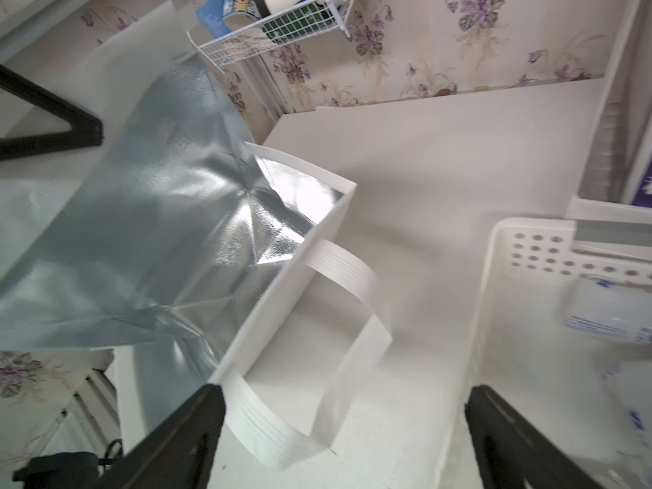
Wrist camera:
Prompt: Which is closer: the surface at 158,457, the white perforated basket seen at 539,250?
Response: the surface at 158,457

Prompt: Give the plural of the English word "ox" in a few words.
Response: The plural is "oxen"

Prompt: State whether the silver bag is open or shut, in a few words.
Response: It is open

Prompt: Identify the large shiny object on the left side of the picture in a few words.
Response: A silver bag with white handles

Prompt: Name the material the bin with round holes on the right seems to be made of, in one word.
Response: Plastic

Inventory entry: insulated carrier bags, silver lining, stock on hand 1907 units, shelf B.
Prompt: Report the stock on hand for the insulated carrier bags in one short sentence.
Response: There are 1907 units in stock.

